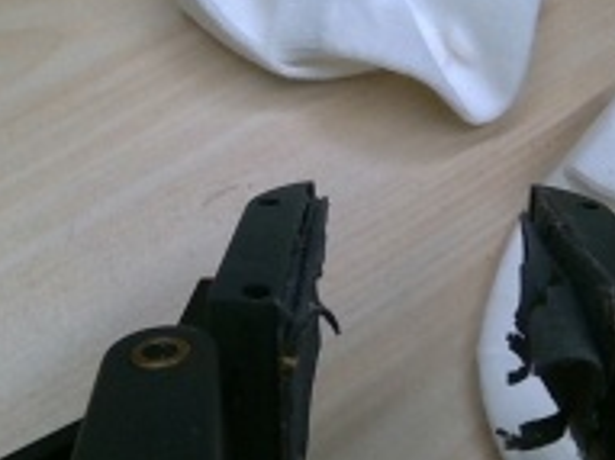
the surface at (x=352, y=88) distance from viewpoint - 17.6 centimeters
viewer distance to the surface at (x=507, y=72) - 17.0 centimeters
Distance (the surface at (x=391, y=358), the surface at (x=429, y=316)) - 1.3 centimeters
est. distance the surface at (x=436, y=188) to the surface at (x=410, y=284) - 2.6 centimeters
